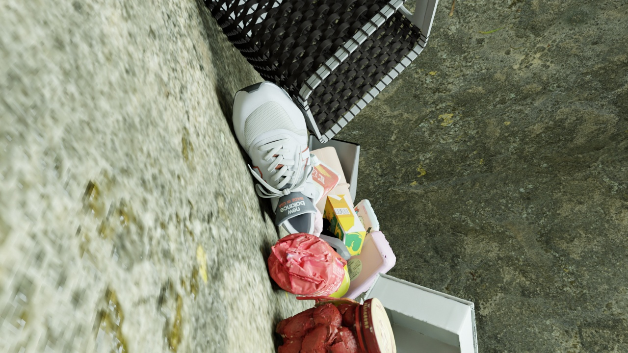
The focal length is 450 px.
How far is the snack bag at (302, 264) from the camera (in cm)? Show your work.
Endpoints: (267, 263), (346, 263)
True size ~ 10.1 cm
Size in the image = 346 - 267 = 79 px
Distance = focal length * true size / size in the image = 450 * 10.1 / 79 = 57.5 cm
